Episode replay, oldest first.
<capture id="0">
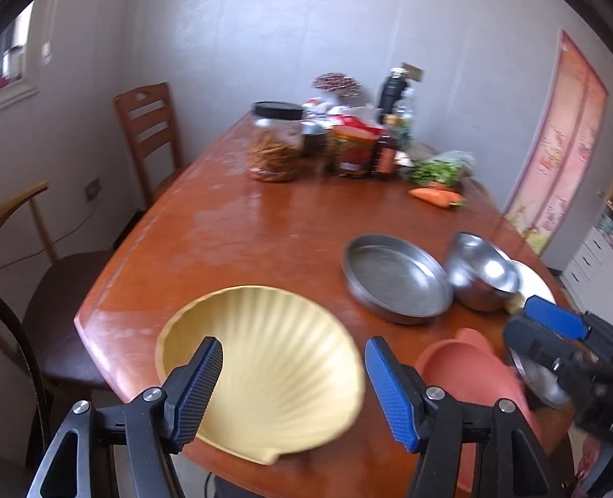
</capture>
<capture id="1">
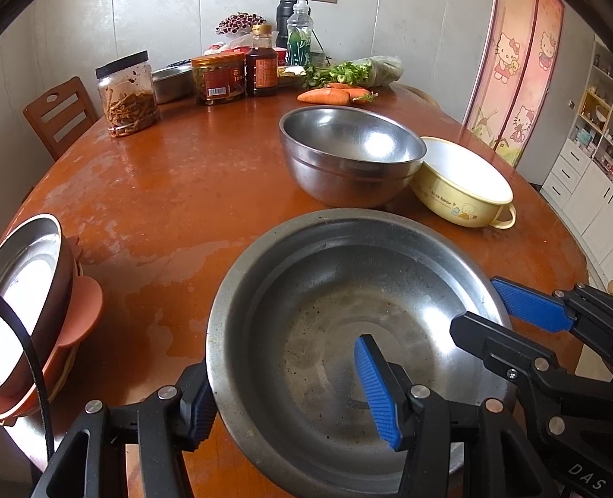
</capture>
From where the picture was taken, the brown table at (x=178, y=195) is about 223 mm away.
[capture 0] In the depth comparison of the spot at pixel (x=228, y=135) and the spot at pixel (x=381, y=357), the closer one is the spot at pixel (x=381, y=357).
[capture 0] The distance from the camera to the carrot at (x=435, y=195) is 519 mm.
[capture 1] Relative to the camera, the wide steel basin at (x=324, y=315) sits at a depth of 146 mm.
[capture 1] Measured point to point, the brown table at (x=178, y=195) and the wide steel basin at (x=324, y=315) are 174 mm apart.
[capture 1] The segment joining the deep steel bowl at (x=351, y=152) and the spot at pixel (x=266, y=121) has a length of 186 mm.
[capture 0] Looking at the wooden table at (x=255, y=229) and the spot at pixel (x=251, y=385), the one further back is the wooden table at (x=255, y=229).
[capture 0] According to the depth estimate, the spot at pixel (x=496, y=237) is 499 mm from the camera.
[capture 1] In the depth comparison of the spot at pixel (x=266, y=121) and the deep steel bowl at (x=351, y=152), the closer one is the deep steel bowl at (x=351, y=152).
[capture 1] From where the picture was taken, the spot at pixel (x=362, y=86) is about 528 mm away.
